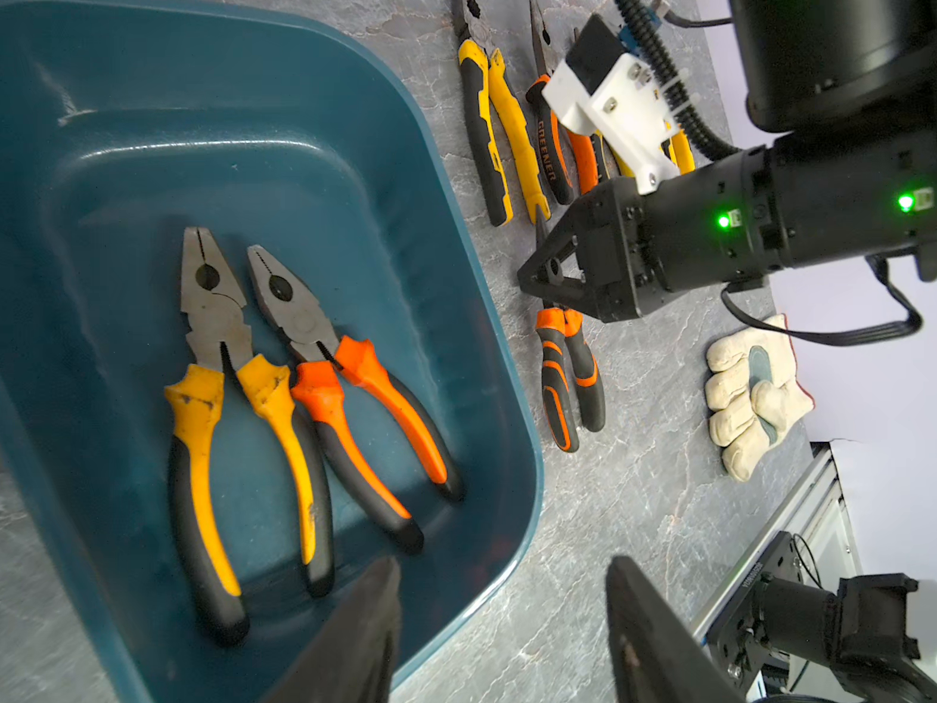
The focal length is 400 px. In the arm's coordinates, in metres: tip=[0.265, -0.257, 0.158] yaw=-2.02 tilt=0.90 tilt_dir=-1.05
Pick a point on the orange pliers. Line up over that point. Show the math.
Orange pliers: pixel (325, 353)
Where the gripper would land: (496, 580)
Error right in the picture ≈ -0.015 m
Error up in the picture ≈ 0.074 m
Picture right, in the arm's axes = (cos(yaw), sin(yaw)) = (cos(-2.02), sin(-2.02)) = (-0.434, -0.901)
Picture up, in the arm's axes = (-sin(yaw), cos(yaw)) = (0.901, -0.434)
Move = error right × picture right + error up × picture up = -0.015 × (-0.434, -0.901) + 0.074 × (0.901, -0.434) = (0.073, -0.019) m
Target = tip + move = (0.265, -0.257) + (0.073, -0.019) = (0.338, -0.276) m
Distance to move = √(0.073² + (-0.019)²) = 0.075 m
Lined up before the move (within 0.02 m)? 0.075 ≥ 0.02, so no
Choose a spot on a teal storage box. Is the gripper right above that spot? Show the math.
Teal storage box: pixel (115, 123)
Where the gripper would land: (496, 580)
Error right in the picture ≈ -0.106 m
Error up in the picture ≈ 0.154 m
Picture right, in the arm's axes = (cos(yaw), sin(yaw)) = (cos(-2.02), sin(-2.02)) = (-0.434, -0.901)
Picture up, in the arm's axes = (-sin(yaw), cos(yaw)) = (0.901, -0.434)
Move = error right × picture right + error up × picture up = -0.106 × (-0.434, -0.901) + 0.154 × (0.901, -0.434) = (0.185, 0.029) m
Target = tip + move = (0.265, -0.257) + (0.185, 0.029) = (0.450, -0.228) m
Distance to move = √(0.185² + 0.029²) = 0.187 m
Lined up (within 0.02 m)? 0.187 ≥ 0.02, so no
